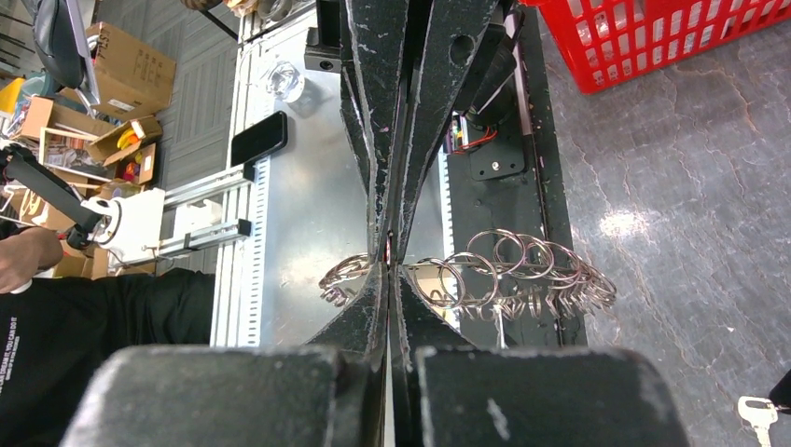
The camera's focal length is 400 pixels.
Query: Direction to move the basket at (668, 30) so it's aligned with the gripper (right/left, image frame)?
Result: left
Query: Is it at most 20 in in a straight line from the gripper's fingertips to the small key at (756, 409)? Return a boolean.
Result: true
Query: Where is the small key at (756, 409) vertically in the frame compared to the basket at (668, 30), up or down?
Result: down
